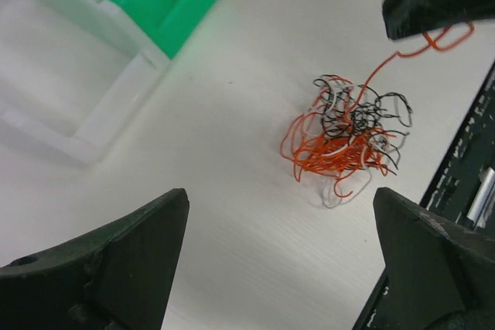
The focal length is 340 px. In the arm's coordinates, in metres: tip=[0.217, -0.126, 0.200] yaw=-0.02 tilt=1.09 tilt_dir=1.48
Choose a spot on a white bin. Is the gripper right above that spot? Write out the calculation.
White bin: at (59, 66)
Where the gripper would land: (254, 208)
Offset right in the image ≈ -0.196 m
Offset up in the image ≈ 0.138 m
Image right, in the arm's axes = (cos(yaw), sin(yaw)) = (cos(-0.02), sin(-0.02)) = (1.000, -0.020)
Image up, in the arm's axes = (-sin(yaw), cos(yaw)) = (0.020, 1.000)
Move = offset right × image right + offset up × image up = -0.196 × (1.000, -0.020) + 0.138 × (0.020, 1.000) = (-0.193, 0.142) m
Goal = tip + move = (0.217, -0.126) + (-0.193, 0.142) = (0.024, 0.016) m
Distance to move = √((-0.193)² + 0.142²) = 0.240 m
Lined up (within 0.02 m)? 0.240 ≥ 0.02, so no
